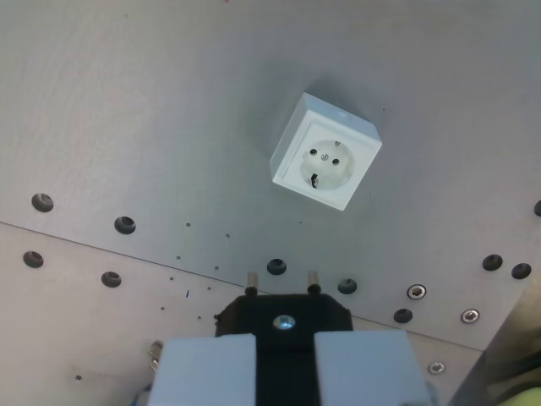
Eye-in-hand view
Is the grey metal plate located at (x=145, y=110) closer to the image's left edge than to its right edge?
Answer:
Yes
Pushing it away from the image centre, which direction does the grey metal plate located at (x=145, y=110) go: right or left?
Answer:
Left
